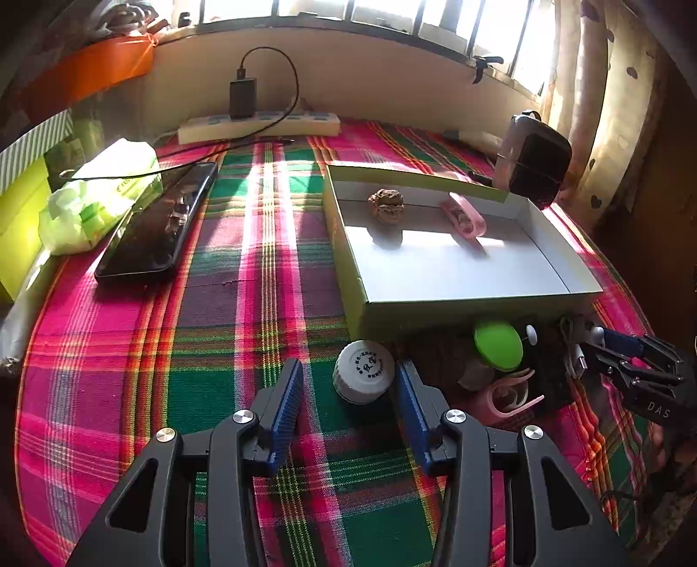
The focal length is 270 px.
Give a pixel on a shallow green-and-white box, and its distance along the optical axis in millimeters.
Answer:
(357,279), 122 millimeters

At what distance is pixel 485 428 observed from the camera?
0.07m

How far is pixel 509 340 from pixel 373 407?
0.08 meters

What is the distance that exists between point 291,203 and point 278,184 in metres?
0.04

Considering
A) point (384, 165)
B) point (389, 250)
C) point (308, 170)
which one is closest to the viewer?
point (389, 250)

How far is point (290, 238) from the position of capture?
0.620ft

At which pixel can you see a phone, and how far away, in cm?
(157,227), 17.2 cm

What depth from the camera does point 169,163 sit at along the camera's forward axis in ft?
0.84

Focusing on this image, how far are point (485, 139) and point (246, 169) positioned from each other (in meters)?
0.47

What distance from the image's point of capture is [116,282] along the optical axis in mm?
133

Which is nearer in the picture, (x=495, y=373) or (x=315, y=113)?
(x=495, y=373)

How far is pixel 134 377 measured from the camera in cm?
10.5

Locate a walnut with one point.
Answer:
(386, 206)

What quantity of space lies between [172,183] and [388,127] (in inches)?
16.61

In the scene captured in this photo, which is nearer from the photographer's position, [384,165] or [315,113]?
[384,165]

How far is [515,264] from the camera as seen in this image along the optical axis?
217 millimetres

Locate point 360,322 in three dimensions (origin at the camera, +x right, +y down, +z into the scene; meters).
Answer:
(0.006, 0.012, 0.125)

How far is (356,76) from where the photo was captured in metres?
0.39

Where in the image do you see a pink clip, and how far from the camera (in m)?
(510,399), 0.118 m

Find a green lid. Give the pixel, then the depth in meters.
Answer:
(498, 346), 0.118 meters

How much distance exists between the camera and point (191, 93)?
0.33m

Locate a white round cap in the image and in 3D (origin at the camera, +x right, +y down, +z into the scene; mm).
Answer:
[364, 371], at (7, 33, 114)

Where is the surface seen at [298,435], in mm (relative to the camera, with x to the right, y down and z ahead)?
(-23, 63, 108)
